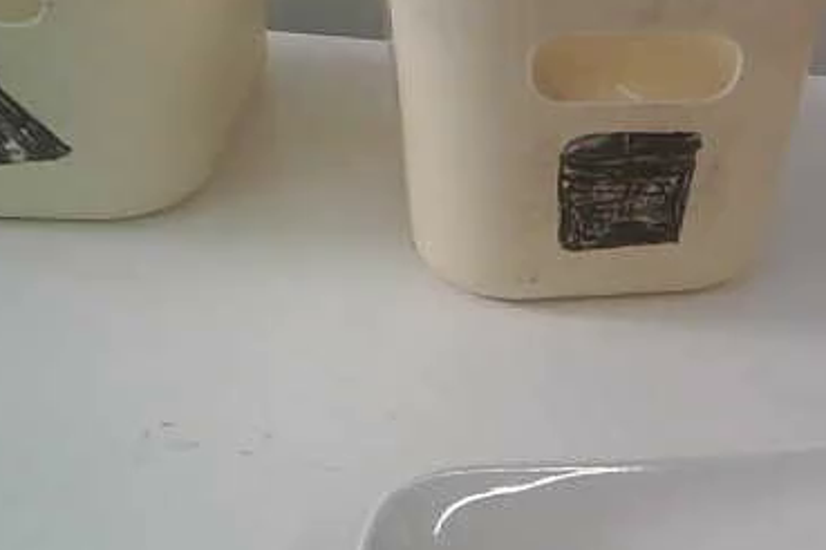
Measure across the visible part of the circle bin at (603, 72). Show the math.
Physical size ≈ 15.3 cm
Edge pixels: (399, 81), (802, 81)
Size in pixels = 802 - 399 = 403 px
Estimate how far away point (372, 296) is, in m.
0.48
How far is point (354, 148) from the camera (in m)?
0.60
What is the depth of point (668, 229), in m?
0.46
